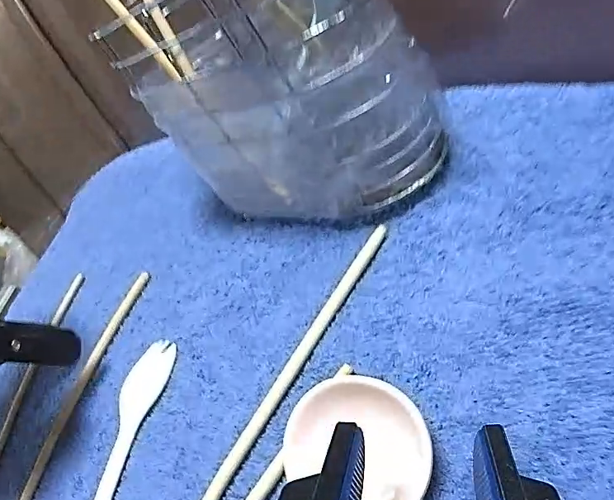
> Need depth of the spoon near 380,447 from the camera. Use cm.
14.7 centimeters.
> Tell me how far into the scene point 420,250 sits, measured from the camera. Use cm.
21.4 centimeters.
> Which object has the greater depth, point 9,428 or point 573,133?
Point 9,428.
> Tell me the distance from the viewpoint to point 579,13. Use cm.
22.0 centimeters.
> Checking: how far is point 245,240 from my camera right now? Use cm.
27.9 centimeters.
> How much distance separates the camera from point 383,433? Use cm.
14.7 centimeters.
